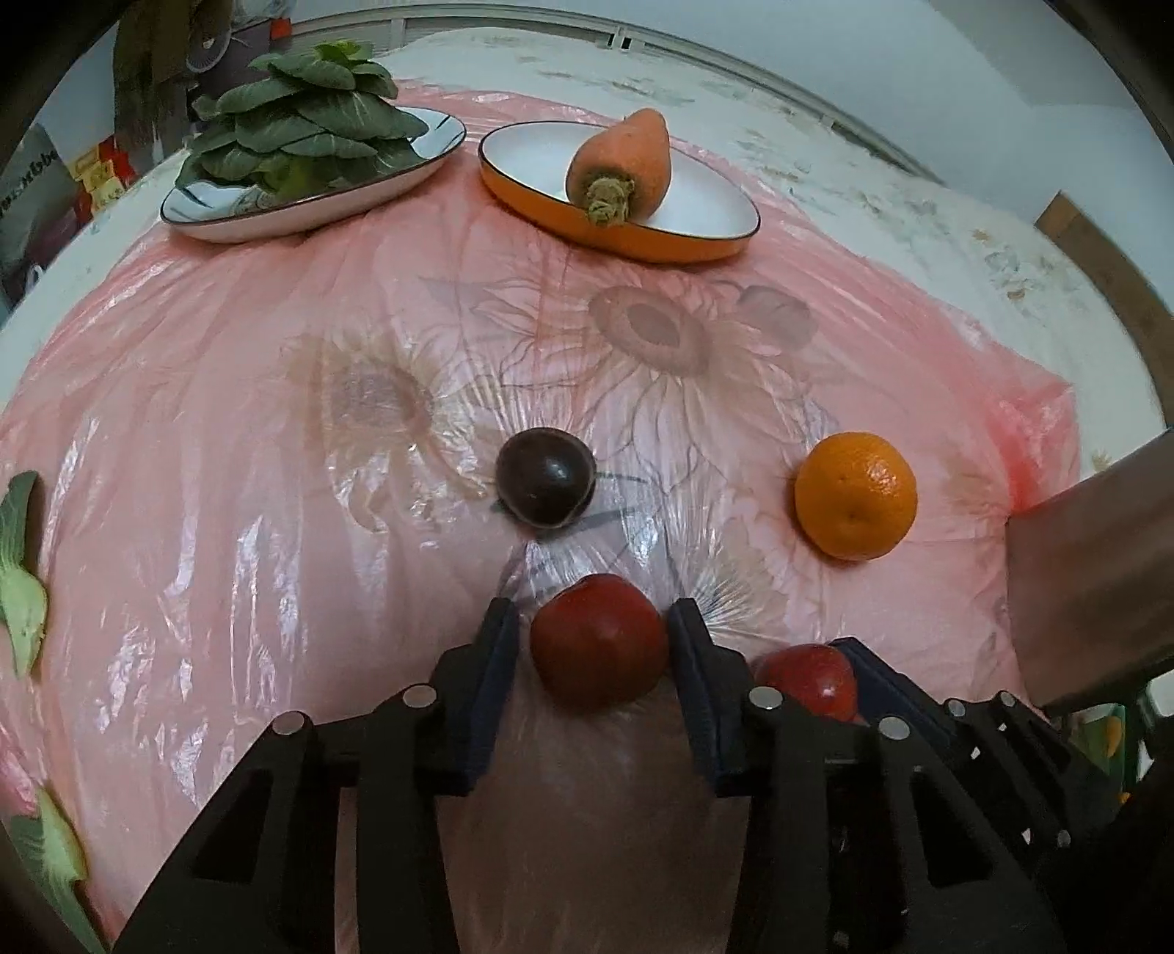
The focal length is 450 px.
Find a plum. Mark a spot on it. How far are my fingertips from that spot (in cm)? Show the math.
Where the fingertips would meet: pixel (588, 613), depth ≈ 13.1 cm
Plum: pixel (545, 478), depth ≈ 10.7 cm
Ahead = object depth - fingertip depth = 10.7 - 13.1 = -2.4 cm
Right of the fingertips ≈ -1.0 cm
Down from the fingertips ≈ -3.9 cm
Straight-line distance = √(ahead² + right² + down²) = √((-2.4)² + (-1.0)² + (-3.9)²) = 4.7 cm
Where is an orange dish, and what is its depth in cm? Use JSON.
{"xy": [660, 244], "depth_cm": 18.1}
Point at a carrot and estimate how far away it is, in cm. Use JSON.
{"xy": [624, 173], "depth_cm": 15.8}
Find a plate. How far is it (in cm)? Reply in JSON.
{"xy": [309, 206], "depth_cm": 13.5}
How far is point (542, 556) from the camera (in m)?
0.114
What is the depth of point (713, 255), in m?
0.197
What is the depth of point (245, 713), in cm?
7.1
